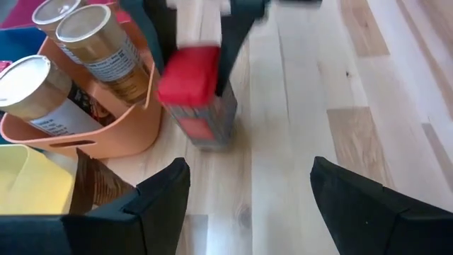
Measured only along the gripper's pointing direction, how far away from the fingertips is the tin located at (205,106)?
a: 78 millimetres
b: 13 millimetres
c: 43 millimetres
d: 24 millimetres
a

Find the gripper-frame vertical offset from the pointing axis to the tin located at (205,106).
11 millimetres up

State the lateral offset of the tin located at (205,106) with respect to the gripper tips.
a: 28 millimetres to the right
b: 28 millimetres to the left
b

